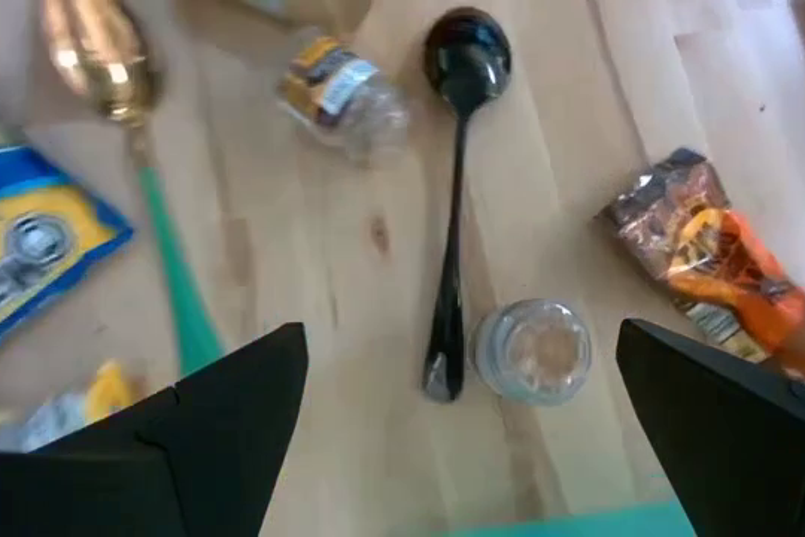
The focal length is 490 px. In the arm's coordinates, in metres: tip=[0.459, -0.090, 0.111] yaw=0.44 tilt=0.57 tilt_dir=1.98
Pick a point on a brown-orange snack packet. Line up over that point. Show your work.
Brown-orange snack packet: at (696, 248)
Going straight down, the gripper lands at: (447, 358)
Offset right in the image ≈ 0.119 m
Offset up in the image ≈ 0.051 m
Image right, in the arm's axes = (cos(yaw), sin(yaw)) = (cos(0.44), sin(0.44)) = (0.905, 0.426)
Image up, in the arm's axes = (-sin(yaw), cos(yaw)) = (-0.426, 0.905)
Move = offset right · image right + offset up · image up = 0.119 · (0.905, 0.426) + 0.051 · (-0.426, 0.905) = (0.086, 0.097) m
Target = tip + move = (0.459, -0.090) + (0.086, 0.097) = (0.545, 0.007) m
Distance to move = √(0.086² + 0.097²) = 0.130 m
Lined up before the move (within 0.02 m)? 0.130 ≥ 0.02, so no
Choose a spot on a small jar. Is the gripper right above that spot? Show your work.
Small jar: at (528, 349)
Going straight down, the gripper lands at: (447, 358)
Offset right in the image ≈ 0.026 m
Offset up in the image ≈ 0.002 m
Image right, in the arm's axes = (cos(yaw), sin(yaw)) = (cos(0.44), sin(0.44)) = (0.905, 0.426)
Image up, in the arm's axes = (-sin(yaw), cos(yaw)) = (-0.426, 0.905)
Move = offset right · image right + offset up · image up = 0.026 · (0.905, 0.426) + 0.002 · (-0.426, 0.905) = (0.023, 0.013) m
Target = tip + move = (0.459, -0.090) + (0.023, 0.013) = (0.482, -0.077) m
Distance to move = √(0.023² + 0.013²) = 0.026 m
Lined up (within 0.02 m)? 0.026 ≥ 0.02, so no
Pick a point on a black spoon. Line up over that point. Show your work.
Black spoon: at (465, 45)
Going straight down, the gripper lands at: (447, 358)
Offset right in the image ≈ 0.010 m
Offset up in the image ≈ 0.152 m
Image right, in the arm's axes = (cos(yaw), sin(yaw)) = (cos(0.44), sin(0.44)) = (0.905, 0.426)
Image up, in the arm's axes = (-sin(yaw), cos(yaw)) = (-0.426, 0.905)
Move = offset right · image right + offset up · image up = 0.010 · (0.905, 0.426) + 0.152 · (-0.426, 0.905) = (-0.056, 0.142) m
Target = tip + move = (0.459, -0.090) + (-0.056, 0.142) = (0.403, 0.052) m
Distance to move = √((-0.056)² + 0.142²) = 0.153 m
Lined up before the move (within 0.02 m)? 0.153 ≥ 0.02, so no
